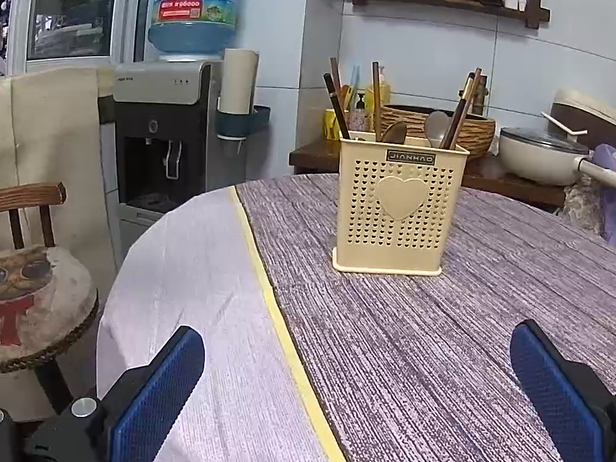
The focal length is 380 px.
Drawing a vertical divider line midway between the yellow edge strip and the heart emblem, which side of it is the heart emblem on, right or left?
Right.
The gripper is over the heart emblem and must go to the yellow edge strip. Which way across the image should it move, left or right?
Left.
